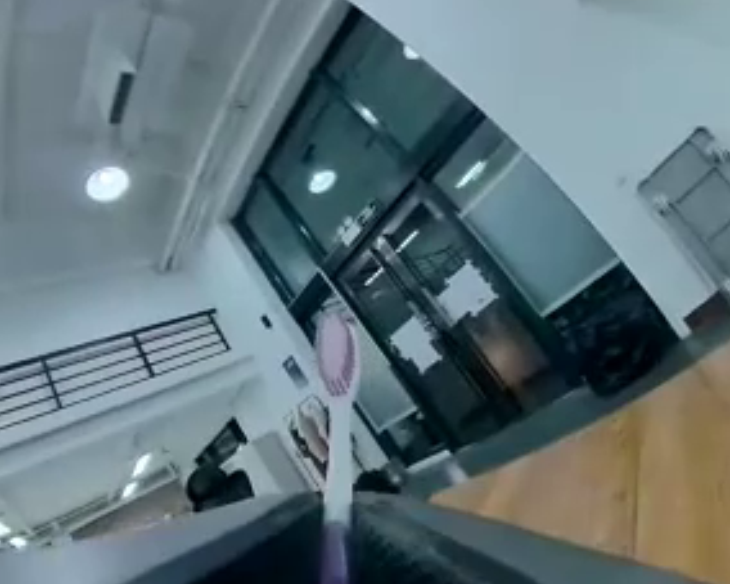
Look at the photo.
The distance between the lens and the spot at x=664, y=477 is 0.329 m.
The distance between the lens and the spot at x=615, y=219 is 2.453 m.
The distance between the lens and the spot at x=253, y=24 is 3.987 m.
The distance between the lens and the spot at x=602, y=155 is 2.413 m.
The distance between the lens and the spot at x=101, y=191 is 3.884 m.
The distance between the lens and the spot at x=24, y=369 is 3.470 m.
